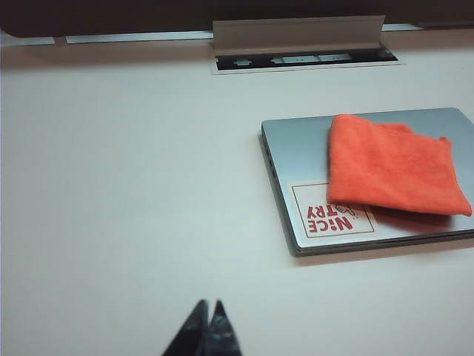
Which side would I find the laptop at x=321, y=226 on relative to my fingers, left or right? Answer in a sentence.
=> To bring the tool in line with the laptop at x=321, y=226, nudge it right.
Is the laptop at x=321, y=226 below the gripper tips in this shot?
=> No.
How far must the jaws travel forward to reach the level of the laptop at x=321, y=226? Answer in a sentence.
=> Measured along the approach axis, the fingertips are short of the laptop at x=321, y=226 by 0.241 metres.
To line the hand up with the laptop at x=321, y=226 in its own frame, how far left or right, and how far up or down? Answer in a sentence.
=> In the tool frame, pointing the fingers straight at the laptop at x=321, y=226 calls for a shift of 0.095 metres right and 0.151 metres down.
